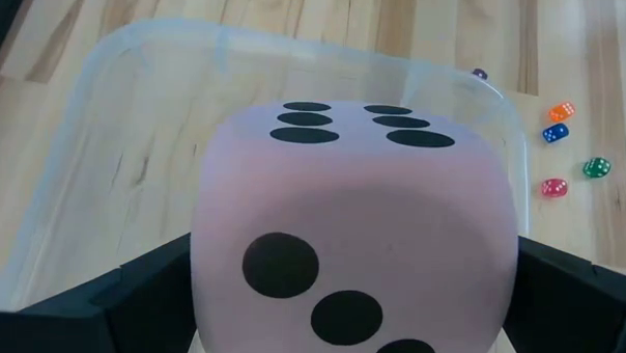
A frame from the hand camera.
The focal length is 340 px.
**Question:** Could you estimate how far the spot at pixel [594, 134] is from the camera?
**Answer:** Approx. 319 mm

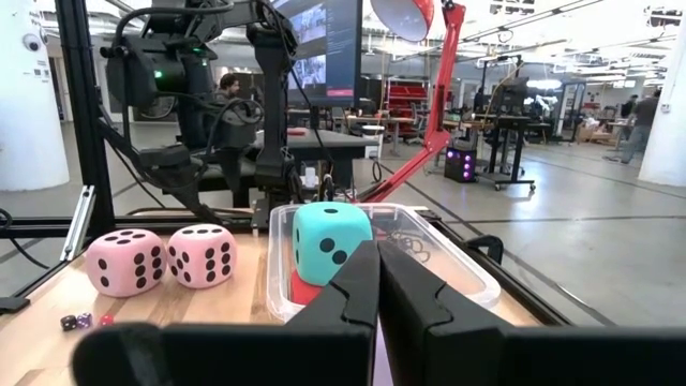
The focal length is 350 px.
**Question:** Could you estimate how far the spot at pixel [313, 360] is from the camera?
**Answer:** Approx. 36 mm

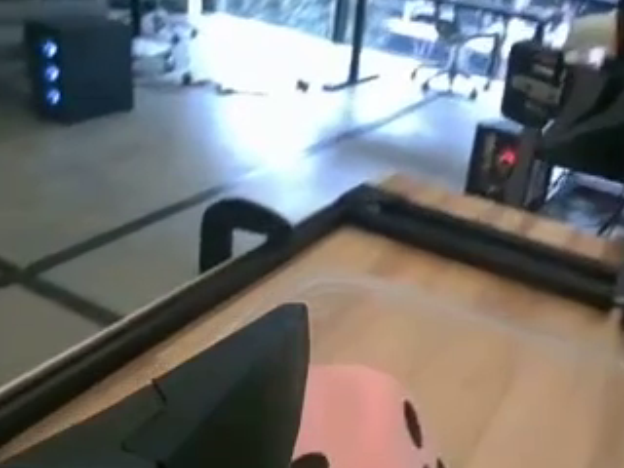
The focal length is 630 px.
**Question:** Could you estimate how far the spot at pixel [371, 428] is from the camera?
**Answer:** Approx. 202 mm

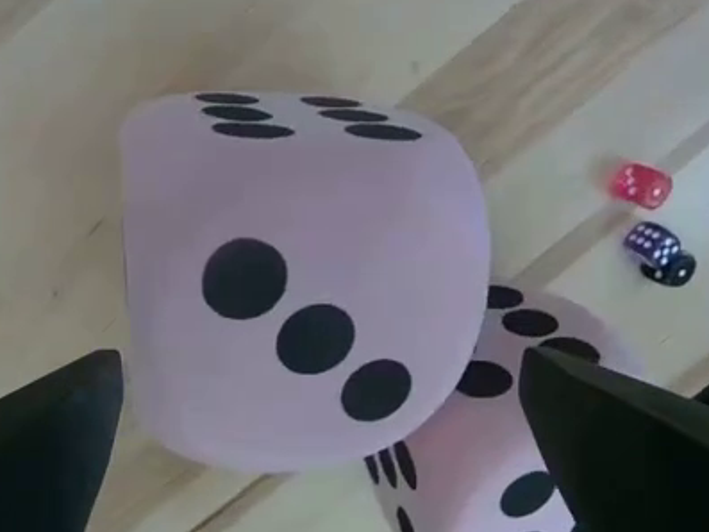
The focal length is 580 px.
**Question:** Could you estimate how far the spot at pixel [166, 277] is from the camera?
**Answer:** Approx. 105 mm

